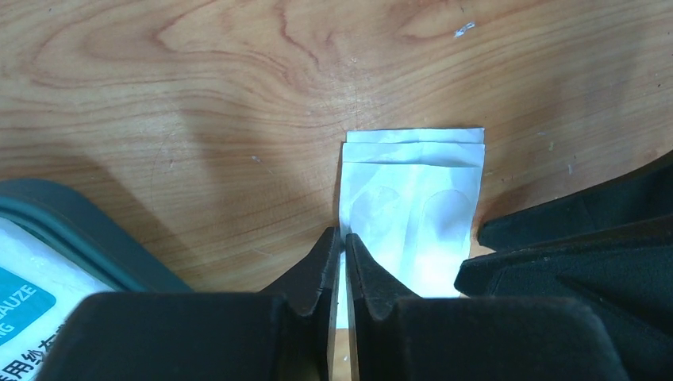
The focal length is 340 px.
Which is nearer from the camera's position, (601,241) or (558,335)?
(558,335)

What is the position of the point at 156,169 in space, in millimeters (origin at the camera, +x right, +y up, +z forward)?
(-66, 9, 121)

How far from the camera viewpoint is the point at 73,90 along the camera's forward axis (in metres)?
0.106

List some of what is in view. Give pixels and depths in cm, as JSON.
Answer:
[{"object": "flat white paper packets", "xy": [413, 214], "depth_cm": 15.3}, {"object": "teal plastic tray", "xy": [87, 230], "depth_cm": 10.3}]

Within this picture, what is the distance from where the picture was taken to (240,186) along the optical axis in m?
0.132

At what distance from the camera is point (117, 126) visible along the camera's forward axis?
0.113m

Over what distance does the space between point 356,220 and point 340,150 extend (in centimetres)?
3.1

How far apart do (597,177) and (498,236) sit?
70mm

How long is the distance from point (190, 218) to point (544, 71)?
6.40 inches

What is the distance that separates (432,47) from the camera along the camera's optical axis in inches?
5.23

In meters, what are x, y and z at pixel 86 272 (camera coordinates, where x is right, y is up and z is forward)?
(-0.086, -0.026, 0.114)

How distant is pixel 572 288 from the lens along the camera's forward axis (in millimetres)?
111

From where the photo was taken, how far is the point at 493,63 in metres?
0.143

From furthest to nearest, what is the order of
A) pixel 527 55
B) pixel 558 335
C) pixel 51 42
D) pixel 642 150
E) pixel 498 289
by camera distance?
pixel 642 150 > pixel 527 55 > pixel 498 289 > pixel 51 42 > pixel 558 335

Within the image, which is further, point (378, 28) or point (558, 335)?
point (378, 28)

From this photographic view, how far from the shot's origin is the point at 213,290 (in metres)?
0.150

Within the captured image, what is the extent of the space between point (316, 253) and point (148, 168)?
0.222 ft

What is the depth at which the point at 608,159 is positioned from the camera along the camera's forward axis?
0.596 feet
